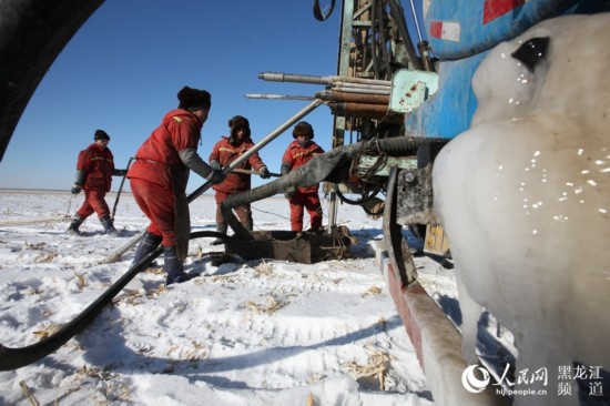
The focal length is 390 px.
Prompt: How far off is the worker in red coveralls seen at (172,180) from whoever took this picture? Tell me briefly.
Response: Roughly 3.32 m.

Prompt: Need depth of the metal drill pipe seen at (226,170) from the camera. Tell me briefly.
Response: The camera is 3.91 m from the metal drill pipe seen at (226,170).

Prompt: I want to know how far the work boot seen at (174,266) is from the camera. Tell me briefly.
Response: The work boot seen at (174,266) sits about 3.16 m away.

